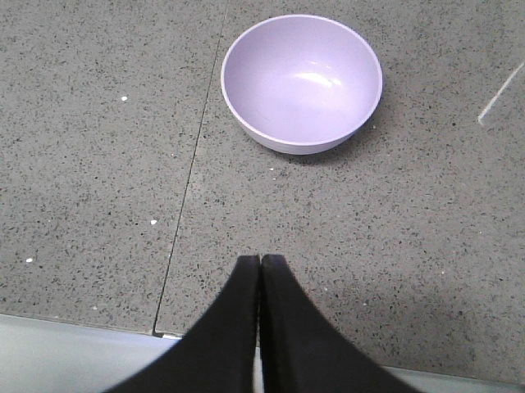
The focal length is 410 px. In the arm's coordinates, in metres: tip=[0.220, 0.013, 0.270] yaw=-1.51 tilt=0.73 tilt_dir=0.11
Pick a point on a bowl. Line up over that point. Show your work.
Bowl: pixel (301, 77)
Going straight down, the gripper lands at: (266, 317)
Offset right in the picture ≈ 0.031 m
Offset up in the picture ≈ 0.217 m
Picture right, in the arm's axes = (cos(yaw), sin(yaw)) = (cos(-1.51), sin(-1.51)) = (0.061, -0.998)
Picture up, in the arm's axes = (-sin(yaw), cos(yaw)) = (0.998, 0.061)
Move = offset right × picture right + offset up × picture up = 0.031 × (0.061, -0.998) + 0.217 × (0.998, 0.061) = (0.218, -0.018) m
Goal = tip + move = (0.220, 0.013) + (0.218, -0.018) = (0.438, -0.005) m
Distance to move = √(0.218² + (-0.018)²) = 0.219 m
Lined up before moving (within 0.02 m)? 0.219 ≥ 0.02, so no
